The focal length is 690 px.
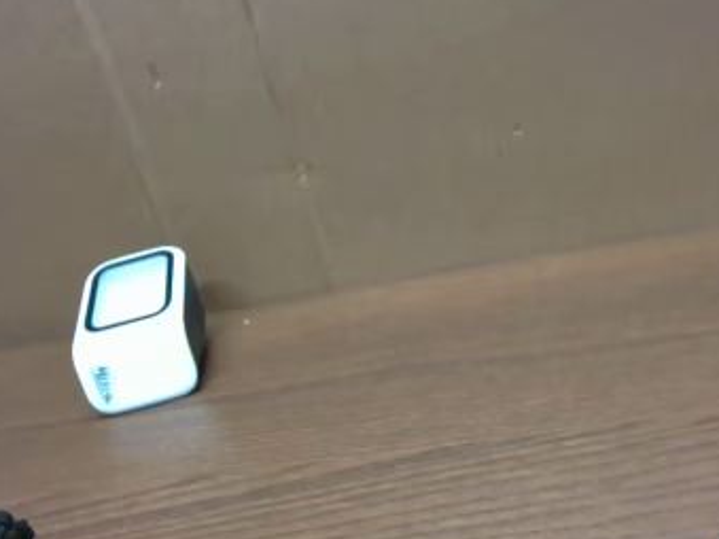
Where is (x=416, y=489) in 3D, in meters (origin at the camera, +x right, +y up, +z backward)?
(0.032, -0.122, -0.375)

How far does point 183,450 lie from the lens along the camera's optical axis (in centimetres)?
47.4

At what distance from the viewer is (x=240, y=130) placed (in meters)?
0.613

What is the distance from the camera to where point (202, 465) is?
45.1 cm

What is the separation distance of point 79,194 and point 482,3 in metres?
0.407

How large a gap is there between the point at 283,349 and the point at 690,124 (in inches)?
14.89

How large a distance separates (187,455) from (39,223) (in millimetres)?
342

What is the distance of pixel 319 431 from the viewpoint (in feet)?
1.484

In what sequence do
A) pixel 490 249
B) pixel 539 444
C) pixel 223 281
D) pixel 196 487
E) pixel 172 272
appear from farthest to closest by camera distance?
pixel 223 281, pixel 490 249, pixel 172 272, pixel 196 487, pixel 539 444

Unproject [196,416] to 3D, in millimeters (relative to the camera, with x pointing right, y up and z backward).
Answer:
(-120, -109, -509)

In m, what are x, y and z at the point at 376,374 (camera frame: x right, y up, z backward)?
(0.013, -0.077, -0.499)

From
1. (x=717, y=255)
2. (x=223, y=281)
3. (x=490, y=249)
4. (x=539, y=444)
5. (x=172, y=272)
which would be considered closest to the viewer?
(x=539, y=444)

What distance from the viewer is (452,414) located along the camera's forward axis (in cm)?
42.8

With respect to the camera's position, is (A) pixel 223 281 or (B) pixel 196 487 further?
(A) pixel 223 281

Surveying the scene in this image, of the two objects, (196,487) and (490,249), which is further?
(490,249)

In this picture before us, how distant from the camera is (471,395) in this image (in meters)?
0.442

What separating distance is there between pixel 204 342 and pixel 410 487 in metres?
0.283

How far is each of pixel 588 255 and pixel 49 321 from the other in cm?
55.0

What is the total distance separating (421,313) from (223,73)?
0.862 ft

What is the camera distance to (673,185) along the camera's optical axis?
0.567m

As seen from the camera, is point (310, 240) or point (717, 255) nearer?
point (717, 255)

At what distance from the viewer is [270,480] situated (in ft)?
1.370

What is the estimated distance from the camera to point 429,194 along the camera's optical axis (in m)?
0.607
